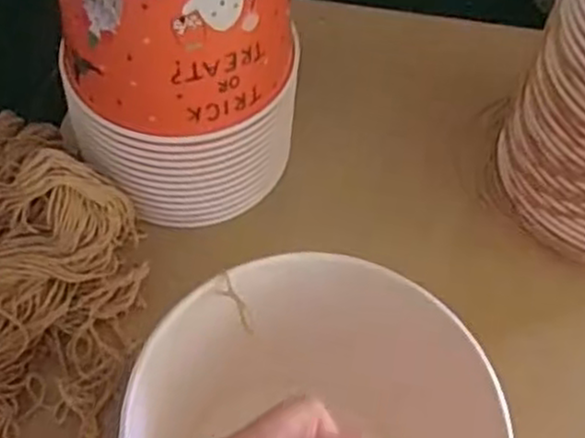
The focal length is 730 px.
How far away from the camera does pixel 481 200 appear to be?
561 millimetres

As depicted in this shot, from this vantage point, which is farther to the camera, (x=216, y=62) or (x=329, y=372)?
(x=216, y=62)

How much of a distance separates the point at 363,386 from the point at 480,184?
0.877 ft

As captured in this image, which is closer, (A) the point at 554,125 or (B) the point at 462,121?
(A) the point at 554,125

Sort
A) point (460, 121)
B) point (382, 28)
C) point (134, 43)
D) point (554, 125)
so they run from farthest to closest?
point (382, 28) → point (460, 121) → point (554, 125) → point (134, 43)

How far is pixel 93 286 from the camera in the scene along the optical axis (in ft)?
1.56

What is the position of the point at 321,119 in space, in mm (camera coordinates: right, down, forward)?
(22, -80, 582)

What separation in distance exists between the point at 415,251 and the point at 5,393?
11.61 inches

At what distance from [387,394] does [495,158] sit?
28.6 cm

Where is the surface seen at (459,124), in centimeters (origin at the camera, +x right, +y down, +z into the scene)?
(13.2, -7.6, 59.3)

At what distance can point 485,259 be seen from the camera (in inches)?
21.50

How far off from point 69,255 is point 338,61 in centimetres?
29.0

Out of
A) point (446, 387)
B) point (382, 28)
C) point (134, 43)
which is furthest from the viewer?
point (382, 28)

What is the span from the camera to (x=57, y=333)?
462 mm

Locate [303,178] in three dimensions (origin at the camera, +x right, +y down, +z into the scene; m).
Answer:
(0.008, -0.031, 0.556)

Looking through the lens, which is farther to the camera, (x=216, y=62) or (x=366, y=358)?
(x=216, y=62)

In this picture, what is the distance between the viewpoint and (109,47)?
40.2 cm

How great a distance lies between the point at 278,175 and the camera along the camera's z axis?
21.75 inches

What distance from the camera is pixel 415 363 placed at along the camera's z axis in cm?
34.5

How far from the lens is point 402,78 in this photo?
617mm

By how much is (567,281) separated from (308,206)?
187 mm

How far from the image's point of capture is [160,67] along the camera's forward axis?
1.333 ft

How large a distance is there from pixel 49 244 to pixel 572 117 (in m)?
0.34
